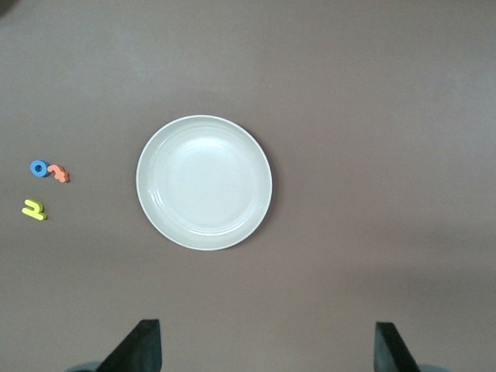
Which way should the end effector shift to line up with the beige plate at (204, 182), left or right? left
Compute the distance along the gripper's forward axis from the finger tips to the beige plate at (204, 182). approx. 0.393 m
